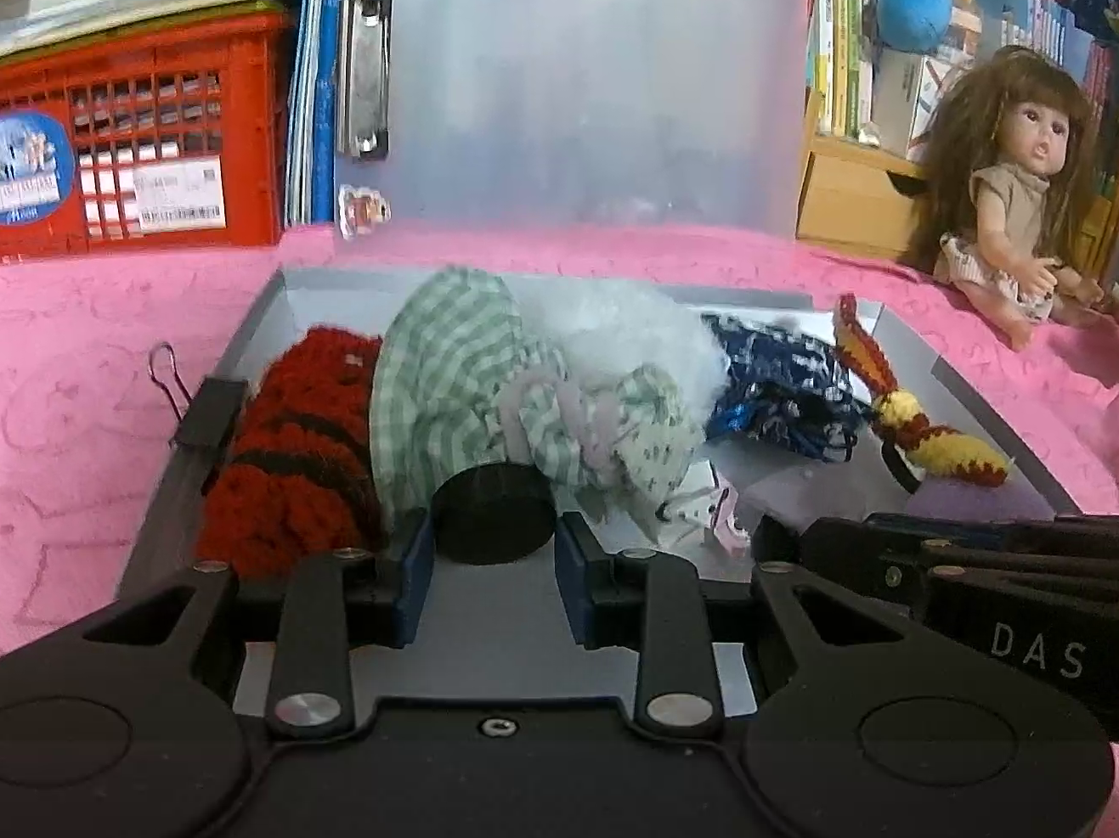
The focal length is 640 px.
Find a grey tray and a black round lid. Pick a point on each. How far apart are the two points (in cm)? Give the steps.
Grey tray: at (969, 390), depth ~ 22.5 cm
Black round lid: at (497, 518), depth ~ 13.9 cm
Difference in the image plane ~ 21.1 cm
Depth difference = 22.5 - 13.9 = 8.6 cm
Distance = sqrt(difference in the image plane**2 + depth difference**2) = sqrt(21.1**2 + 8.6**2) = 22.8 cm
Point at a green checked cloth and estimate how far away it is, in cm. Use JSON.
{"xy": [467, 382], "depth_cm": 17.2}
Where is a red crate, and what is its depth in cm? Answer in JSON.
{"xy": [68, 161], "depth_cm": 32.2}
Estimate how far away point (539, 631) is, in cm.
15.8
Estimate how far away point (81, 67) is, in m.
0.29
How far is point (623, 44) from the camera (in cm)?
36.2
